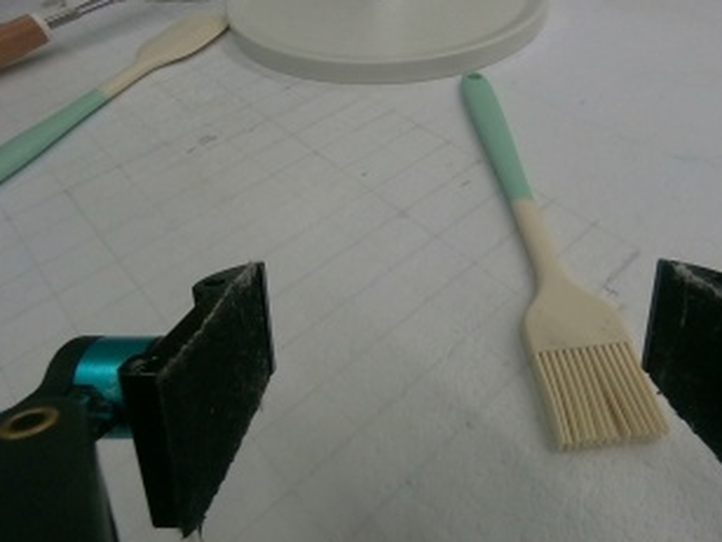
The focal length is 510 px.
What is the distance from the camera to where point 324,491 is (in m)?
0.134

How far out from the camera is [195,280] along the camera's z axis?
189mm

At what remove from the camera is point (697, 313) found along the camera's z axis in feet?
0.259

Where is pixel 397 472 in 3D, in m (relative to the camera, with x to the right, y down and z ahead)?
(0.010, 0.054, 0.135)

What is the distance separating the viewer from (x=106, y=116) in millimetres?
273

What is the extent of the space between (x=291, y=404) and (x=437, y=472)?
0.153ft

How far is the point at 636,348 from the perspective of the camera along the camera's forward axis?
5.87 inches

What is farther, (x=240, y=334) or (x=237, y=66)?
(x=237, y=66)

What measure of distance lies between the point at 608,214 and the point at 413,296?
3.32 inches

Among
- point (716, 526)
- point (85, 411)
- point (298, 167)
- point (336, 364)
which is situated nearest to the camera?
point (85, 411)

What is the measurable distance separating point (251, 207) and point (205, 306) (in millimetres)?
134

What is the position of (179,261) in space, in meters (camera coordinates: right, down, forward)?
(-0.067, -0.004, 0.196)

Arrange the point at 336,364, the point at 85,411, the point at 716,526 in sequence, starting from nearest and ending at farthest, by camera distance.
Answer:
the point at 85,411 < the point at 716,526 < the point at 336,364

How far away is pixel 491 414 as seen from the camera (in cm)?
14.2

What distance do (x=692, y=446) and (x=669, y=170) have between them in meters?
0.122

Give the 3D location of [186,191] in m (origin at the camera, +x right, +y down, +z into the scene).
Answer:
(-0.074, -0.034, 0.225)

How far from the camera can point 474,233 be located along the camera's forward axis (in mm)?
189

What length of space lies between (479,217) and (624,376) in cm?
8.2

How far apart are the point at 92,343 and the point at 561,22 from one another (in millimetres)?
318

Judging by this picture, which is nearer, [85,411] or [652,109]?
[85,411]

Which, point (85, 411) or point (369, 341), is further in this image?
point (369, 341)

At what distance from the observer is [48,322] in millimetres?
184

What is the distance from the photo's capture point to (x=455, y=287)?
173mm
